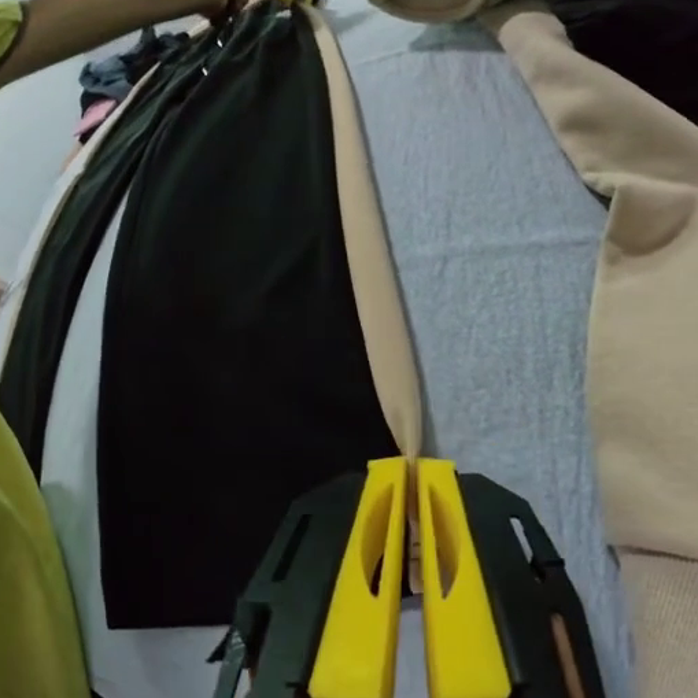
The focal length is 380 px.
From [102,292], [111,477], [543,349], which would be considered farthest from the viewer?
[102,292]

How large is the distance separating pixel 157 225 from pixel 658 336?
20.64 inches

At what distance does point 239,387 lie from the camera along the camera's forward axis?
0.303m

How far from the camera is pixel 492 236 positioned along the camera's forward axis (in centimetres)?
27.7

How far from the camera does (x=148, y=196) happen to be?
0.516 meters

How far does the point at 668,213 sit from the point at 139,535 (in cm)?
49.4

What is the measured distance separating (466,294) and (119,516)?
362mm

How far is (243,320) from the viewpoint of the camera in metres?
0.329

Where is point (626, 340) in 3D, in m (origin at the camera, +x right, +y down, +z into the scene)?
(0.154, -0.015, 0.185)

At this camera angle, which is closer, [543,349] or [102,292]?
[543,349]

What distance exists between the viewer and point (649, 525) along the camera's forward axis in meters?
0.128

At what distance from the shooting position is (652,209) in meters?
0.209

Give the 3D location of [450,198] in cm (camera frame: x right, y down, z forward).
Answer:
(7.7, -12.8, 30.8)

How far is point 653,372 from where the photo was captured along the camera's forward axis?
162mm

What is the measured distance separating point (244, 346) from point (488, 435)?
20.3 centimetres

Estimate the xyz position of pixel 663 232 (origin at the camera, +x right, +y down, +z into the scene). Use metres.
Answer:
(0.203, -0.099, 0.208)

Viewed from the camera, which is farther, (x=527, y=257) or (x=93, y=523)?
(x=93, y=523)

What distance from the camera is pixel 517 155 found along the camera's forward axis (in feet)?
1.003

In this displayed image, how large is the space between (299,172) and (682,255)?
336 millimetres

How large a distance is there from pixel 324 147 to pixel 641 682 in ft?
1.596

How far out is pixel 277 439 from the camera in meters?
0.269

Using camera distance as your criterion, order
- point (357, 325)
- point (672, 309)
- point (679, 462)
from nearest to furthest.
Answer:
point (679, 462) → point (672, 309) → point (357, 325)

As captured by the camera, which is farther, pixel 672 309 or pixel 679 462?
pixel 672 309
